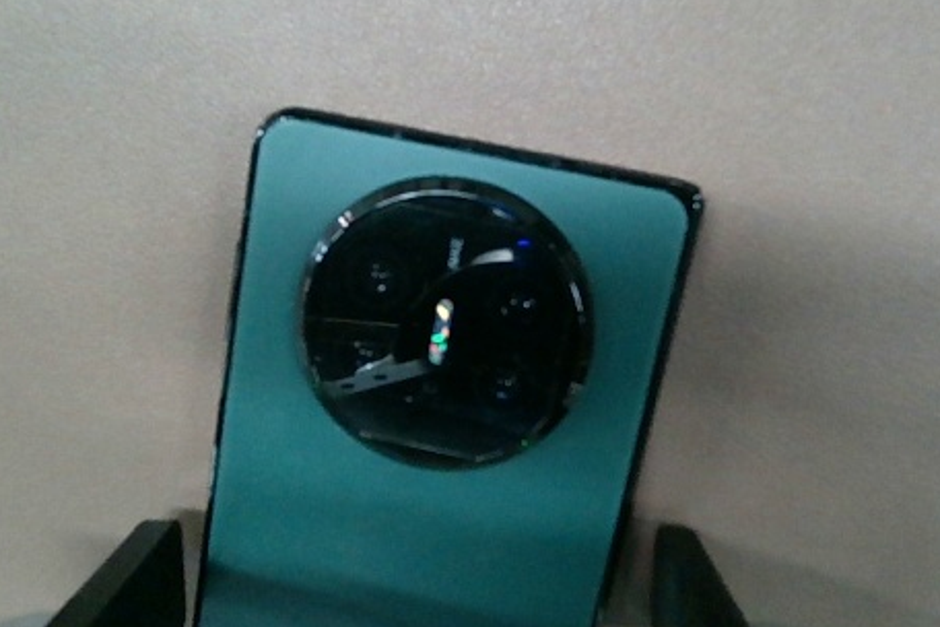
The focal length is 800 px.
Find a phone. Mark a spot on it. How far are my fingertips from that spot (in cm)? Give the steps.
Where the fingertips would meet: at (424, 545), depth ≈ 16.4 cm
Phone: at (452, 308), depth ≈ 12.6 cm
Forward = object depth - fingertip depth = 12.6 - 16.4 = -3.8 cm
Right of the fingertips ≈ 0.7 cm
Down from the fingertips ≈ -5.1 cm
Total distance = sqrt(forward^2 + right^2 + down^2) = sqrt((-3.8)^2 + 0.7^2 + (-5.1)^2) = 6.4 cm
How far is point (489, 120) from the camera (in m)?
0.133
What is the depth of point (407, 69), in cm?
13.3
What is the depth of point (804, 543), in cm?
14.1
